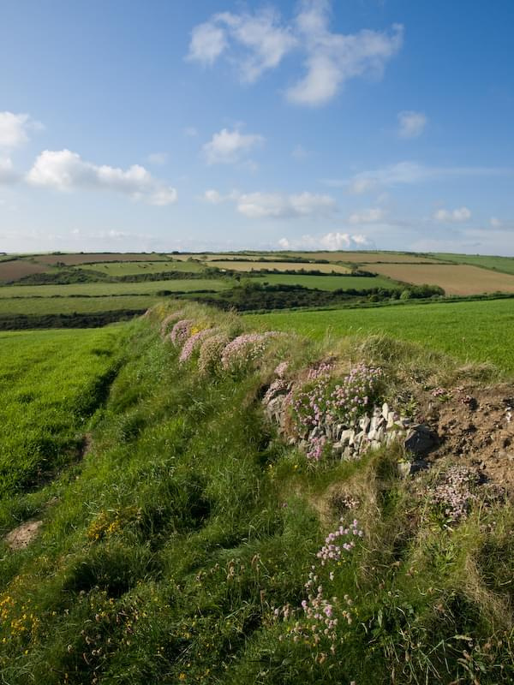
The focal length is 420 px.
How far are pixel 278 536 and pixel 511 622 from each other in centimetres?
268

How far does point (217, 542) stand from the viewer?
5.66 metres

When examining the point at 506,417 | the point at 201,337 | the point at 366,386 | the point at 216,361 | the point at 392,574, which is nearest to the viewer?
the point at 392,574

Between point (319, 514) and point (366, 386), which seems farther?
point (366, 386)

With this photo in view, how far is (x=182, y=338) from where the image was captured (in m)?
15.4

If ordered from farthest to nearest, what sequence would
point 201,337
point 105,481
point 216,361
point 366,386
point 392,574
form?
point 201,337
point 216,361
point 105,481
point 366,386
point 392,574

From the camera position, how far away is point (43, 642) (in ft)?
15.6

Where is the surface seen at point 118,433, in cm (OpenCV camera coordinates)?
(-331, 219, 995)

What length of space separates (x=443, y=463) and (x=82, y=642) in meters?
4.55

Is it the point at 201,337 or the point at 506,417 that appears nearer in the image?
the point at 506,417

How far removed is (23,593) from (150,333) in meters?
17.9

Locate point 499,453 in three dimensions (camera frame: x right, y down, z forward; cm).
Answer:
(281, 129, 482)

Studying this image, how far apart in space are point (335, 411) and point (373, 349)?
162 cm

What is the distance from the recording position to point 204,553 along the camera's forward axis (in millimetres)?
5492

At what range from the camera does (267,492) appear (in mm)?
6418

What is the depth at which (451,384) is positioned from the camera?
611cm

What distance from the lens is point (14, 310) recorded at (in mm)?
69438

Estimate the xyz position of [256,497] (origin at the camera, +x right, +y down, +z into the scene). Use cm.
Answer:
(-1, 236, 635)

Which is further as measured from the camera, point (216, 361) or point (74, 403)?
point (74, 403)

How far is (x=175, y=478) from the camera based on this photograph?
23.3ft

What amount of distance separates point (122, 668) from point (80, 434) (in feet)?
26.6

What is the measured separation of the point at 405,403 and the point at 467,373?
1188mm

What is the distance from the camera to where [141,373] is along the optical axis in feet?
49.7
